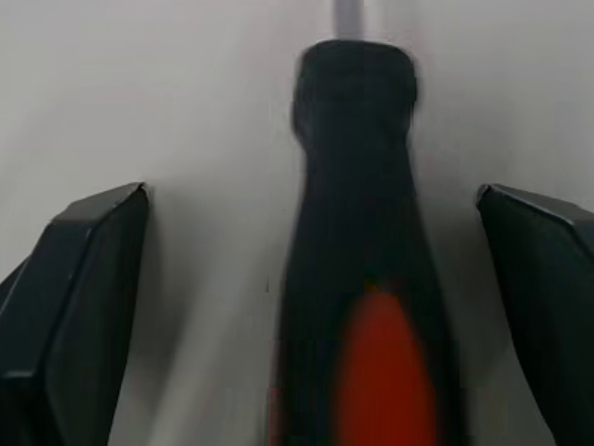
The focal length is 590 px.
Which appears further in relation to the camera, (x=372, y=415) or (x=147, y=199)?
(x=147, y=199)

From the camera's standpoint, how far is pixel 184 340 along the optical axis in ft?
0.30

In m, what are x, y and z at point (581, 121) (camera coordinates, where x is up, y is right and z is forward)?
(0.019, 0.053, 0.110)

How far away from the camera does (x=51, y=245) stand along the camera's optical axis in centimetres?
7.0

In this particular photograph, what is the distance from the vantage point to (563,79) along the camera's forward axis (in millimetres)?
114

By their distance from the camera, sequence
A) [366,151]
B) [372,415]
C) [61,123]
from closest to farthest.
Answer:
[372,415] < [366,151] < [61,123]

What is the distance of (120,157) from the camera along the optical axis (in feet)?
0.34

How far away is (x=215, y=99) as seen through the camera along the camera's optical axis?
0.363 feet

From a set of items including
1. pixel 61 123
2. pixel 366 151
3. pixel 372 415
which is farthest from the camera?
pixel 61 123

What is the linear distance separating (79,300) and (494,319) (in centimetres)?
6.4

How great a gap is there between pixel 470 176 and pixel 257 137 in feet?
0.13

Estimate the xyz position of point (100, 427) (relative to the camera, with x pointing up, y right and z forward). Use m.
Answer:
(-0.026, -0.025, 0.075)

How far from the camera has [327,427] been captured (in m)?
0.07

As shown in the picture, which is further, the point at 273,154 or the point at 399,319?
the point at 273,154

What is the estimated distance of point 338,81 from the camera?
0.308ft

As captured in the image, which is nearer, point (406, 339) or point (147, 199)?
point (406, 339)

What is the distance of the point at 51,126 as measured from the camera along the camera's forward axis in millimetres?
108

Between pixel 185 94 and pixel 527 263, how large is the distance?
6.6 centimetres

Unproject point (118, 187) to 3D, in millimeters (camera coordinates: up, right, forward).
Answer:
(6, -30, 97)

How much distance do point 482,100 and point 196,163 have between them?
5.5cm

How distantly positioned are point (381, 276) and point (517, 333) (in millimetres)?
29

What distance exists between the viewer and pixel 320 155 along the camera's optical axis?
0.09 meters
